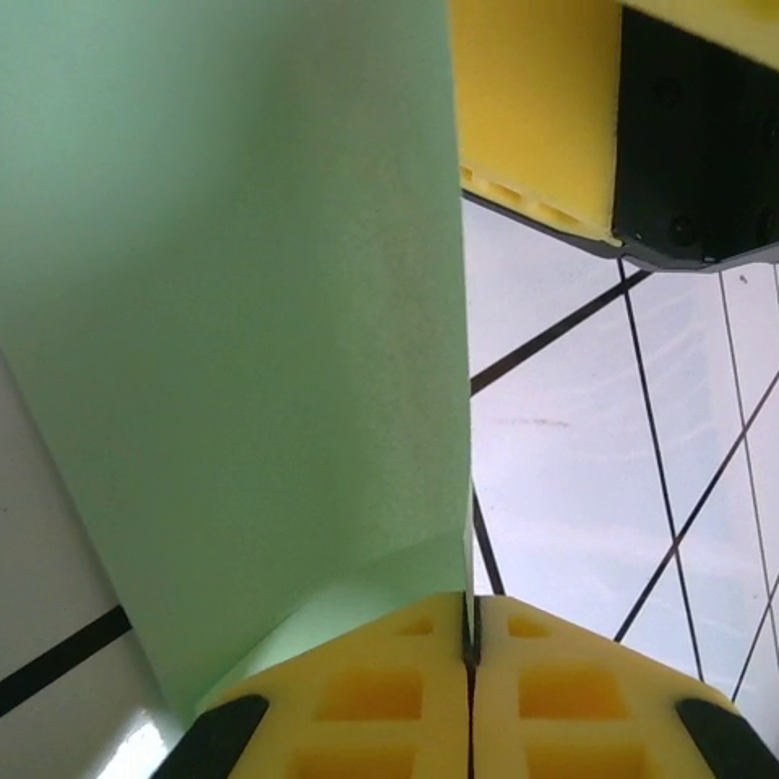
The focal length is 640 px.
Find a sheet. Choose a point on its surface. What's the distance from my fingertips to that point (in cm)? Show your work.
Where the fingertips would meet: pixel (472, 627), depth ~ 9.4 cm
Sheet: pixel (237, 309), depth ~ 9.7 cm
Ahead = object depth - fingertip depth = 9.7 - 9.4 = 0.3 cm
Right of the fingertips ~ -3.6 cm
Down from the fingertips ~ -4.7 cm
Distance = sqrt(ahead**2 + right**2 + down**2) = sqrt(0.3**2 + (-3.6)**2 + (-4.7)**2) = 5.9 cm
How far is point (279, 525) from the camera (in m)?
0.103
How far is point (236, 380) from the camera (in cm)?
9.7
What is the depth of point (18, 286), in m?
0.077
